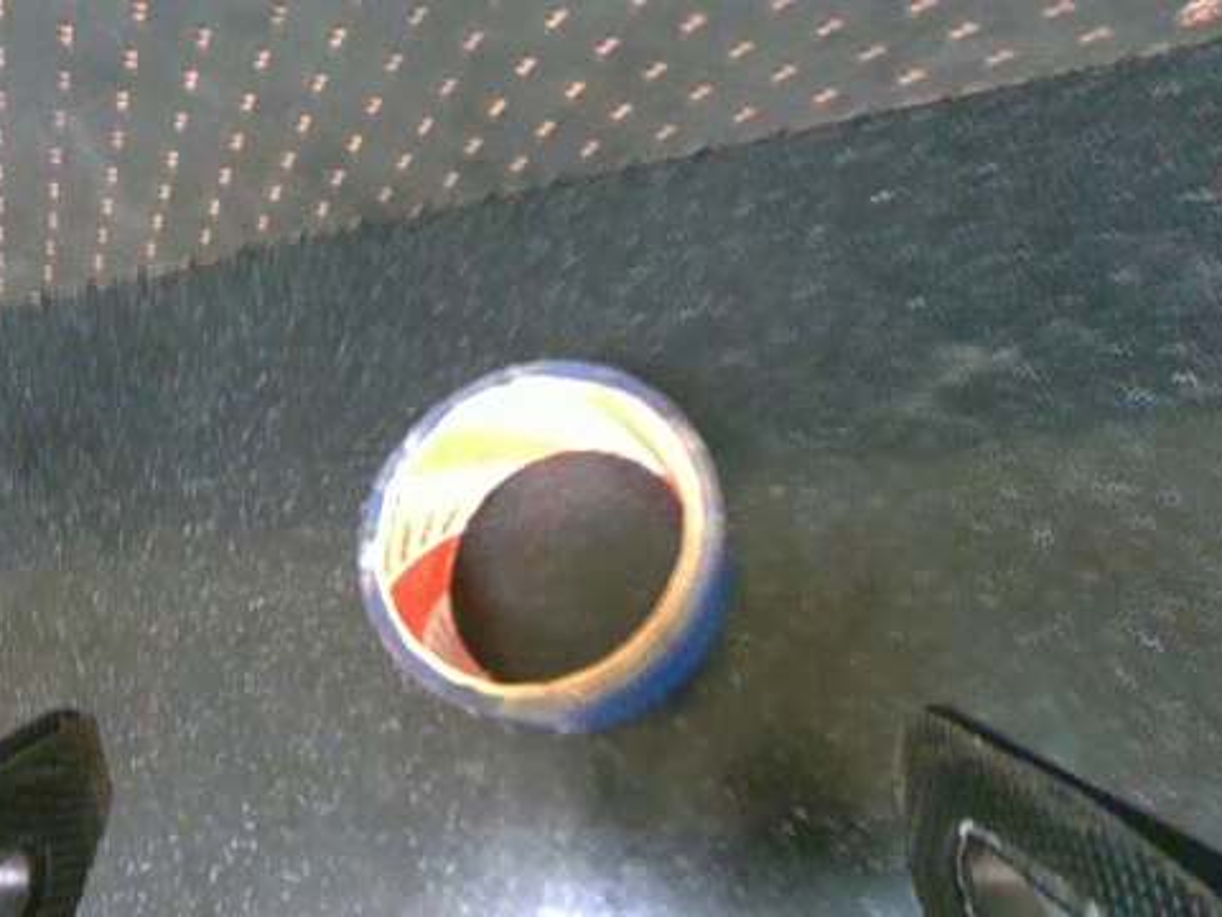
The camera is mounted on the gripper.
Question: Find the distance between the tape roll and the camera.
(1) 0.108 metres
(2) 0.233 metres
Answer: (2)

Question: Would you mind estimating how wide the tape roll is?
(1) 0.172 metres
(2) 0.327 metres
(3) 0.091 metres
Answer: (3)

